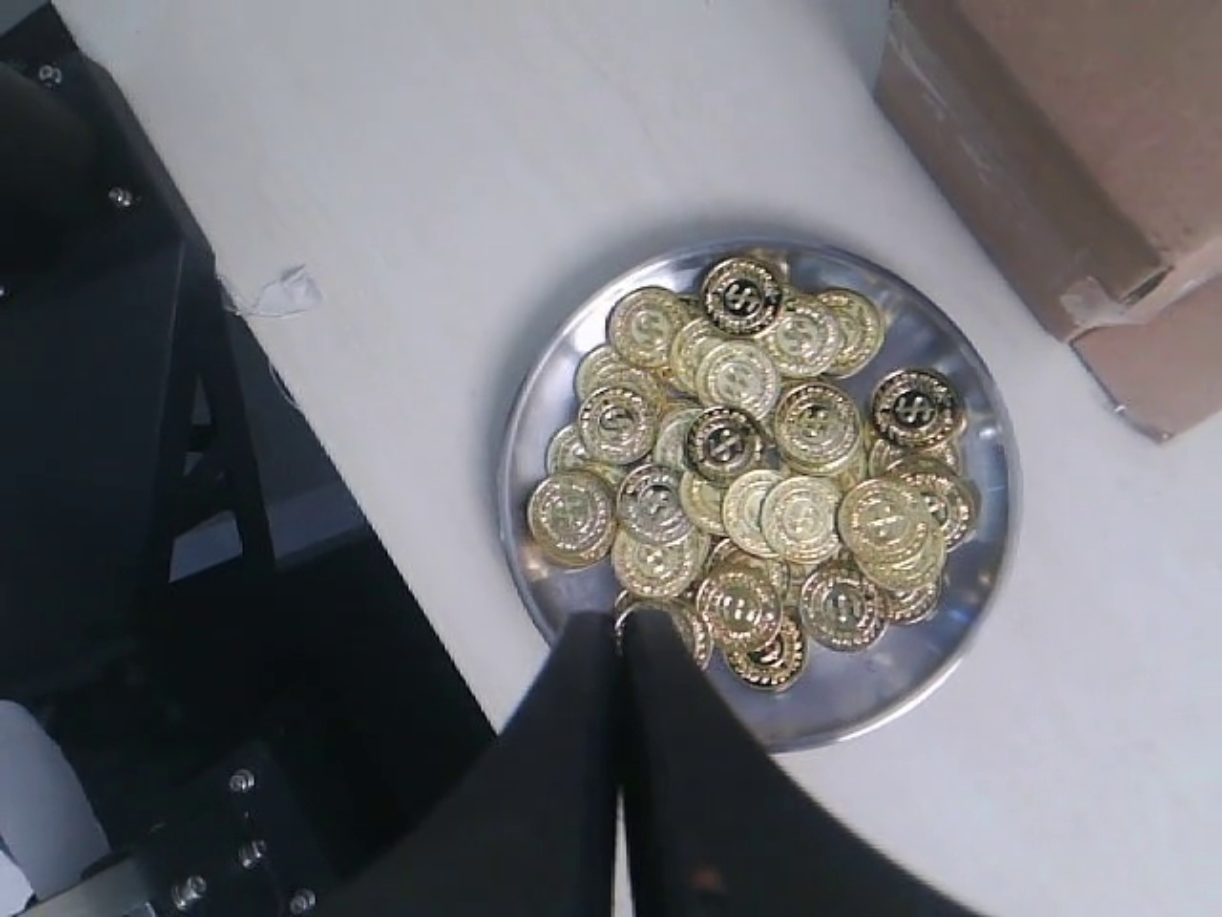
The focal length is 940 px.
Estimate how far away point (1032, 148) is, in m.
0.301
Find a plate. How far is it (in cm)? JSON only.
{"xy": [923, 671], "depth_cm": 35.7}
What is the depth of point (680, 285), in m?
0.395
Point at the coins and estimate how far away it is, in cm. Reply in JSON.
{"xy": [762, 478], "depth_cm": 37.4}
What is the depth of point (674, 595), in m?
0.374
